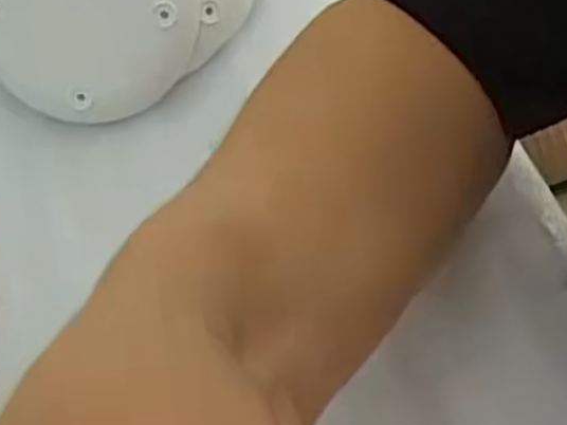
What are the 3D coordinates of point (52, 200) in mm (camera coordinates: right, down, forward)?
(-120, -7, 421)

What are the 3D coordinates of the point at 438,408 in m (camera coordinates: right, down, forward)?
(0.058, 0.074, 0.325)

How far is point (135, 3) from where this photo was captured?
388 mm

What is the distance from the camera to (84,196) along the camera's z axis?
42.0 cm

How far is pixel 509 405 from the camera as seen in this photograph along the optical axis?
332 millimetres

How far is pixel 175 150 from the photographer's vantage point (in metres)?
0.420

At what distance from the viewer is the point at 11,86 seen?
0.405 metres

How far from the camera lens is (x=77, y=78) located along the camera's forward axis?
400 mm

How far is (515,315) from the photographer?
35.2cm

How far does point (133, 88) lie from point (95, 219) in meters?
0.071

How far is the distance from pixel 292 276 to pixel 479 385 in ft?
0.574

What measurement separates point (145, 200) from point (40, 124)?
0.065 metres

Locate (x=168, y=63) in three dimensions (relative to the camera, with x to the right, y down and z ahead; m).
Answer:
(-0.056, -0.072, 0.402)

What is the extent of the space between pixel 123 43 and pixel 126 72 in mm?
14

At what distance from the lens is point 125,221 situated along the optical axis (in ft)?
1.389

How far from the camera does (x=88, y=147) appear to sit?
41.9 centimetres

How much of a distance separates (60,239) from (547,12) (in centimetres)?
25.6

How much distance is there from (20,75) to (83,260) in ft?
0.322
